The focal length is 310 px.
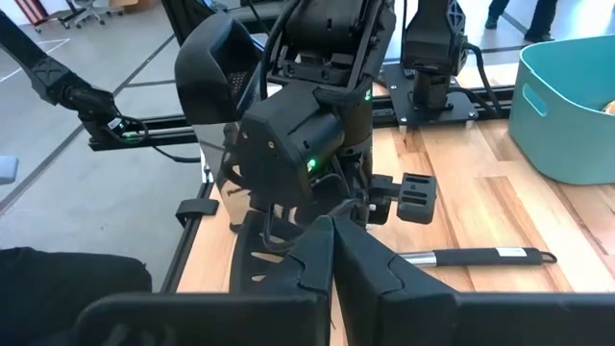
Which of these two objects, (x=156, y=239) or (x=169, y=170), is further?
(x=169, y=170)

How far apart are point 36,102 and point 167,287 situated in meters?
3.455

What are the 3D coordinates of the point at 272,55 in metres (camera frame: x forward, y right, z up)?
(0.238, -0.025, 0.091)

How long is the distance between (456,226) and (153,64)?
340.5 centimetres

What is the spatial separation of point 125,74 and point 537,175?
3439mm

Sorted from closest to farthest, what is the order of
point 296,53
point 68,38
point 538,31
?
point 296,53, point 538,31, point 68,38

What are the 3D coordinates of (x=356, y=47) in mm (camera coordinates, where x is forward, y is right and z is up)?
(211, 35, 86)

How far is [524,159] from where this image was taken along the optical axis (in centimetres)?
44.3

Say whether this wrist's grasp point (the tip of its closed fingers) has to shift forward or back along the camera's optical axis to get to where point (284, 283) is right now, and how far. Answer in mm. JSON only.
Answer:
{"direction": "back", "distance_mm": 49}

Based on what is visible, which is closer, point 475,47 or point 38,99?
point 475,47

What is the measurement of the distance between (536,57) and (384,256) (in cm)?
51.2

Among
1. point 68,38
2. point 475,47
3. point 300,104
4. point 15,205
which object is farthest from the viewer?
point 68,38

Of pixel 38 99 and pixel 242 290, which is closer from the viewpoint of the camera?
pixel 242 290

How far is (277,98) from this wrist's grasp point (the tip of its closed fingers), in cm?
12.2

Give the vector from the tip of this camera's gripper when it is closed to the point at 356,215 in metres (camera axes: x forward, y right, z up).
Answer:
(0.151, 0.032, -0.016)

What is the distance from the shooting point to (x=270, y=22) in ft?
2.933

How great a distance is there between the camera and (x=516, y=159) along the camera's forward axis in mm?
446

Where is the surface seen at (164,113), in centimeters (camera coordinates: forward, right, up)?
(234.3, -105.6, 45.4)

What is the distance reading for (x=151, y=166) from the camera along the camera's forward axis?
74.77 inches

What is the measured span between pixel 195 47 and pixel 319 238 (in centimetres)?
24.3

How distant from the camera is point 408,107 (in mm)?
528

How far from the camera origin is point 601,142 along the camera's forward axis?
338mm

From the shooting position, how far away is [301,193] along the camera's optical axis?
21.3 centimetres

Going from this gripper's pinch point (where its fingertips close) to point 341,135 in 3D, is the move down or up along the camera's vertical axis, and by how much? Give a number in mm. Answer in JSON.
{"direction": "up", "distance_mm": 47}

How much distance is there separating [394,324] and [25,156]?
2928mm

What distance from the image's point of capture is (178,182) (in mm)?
1762

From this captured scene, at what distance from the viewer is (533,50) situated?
16.96 inches
